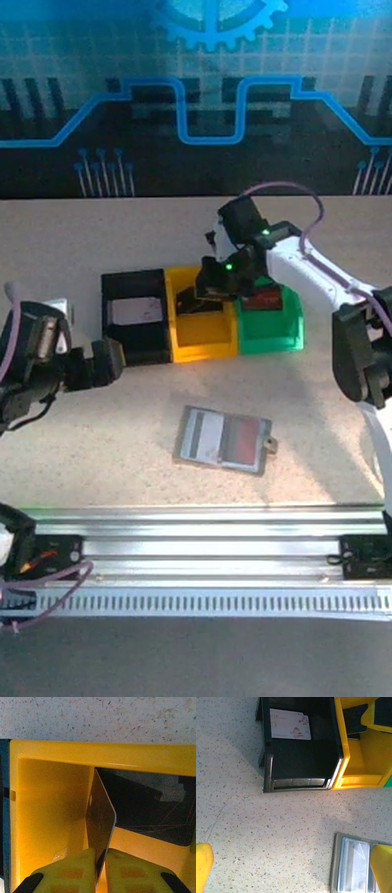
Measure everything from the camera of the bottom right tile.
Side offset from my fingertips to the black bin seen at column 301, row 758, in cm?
The lateral shift required before the jaws line up with the black bin seen at column 301, row 758 is 1.8 centimetres right.
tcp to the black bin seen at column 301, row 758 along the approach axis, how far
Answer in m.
The remaining forward travel before the fingers are even with the black bin seen at column 301, row 758 is 0.233 metres.
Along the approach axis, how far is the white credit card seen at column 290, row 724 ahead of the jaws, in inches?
For the fingertips to be even with the white credit card seen at column 290, row 724, the arm must advance 10.5 inches.
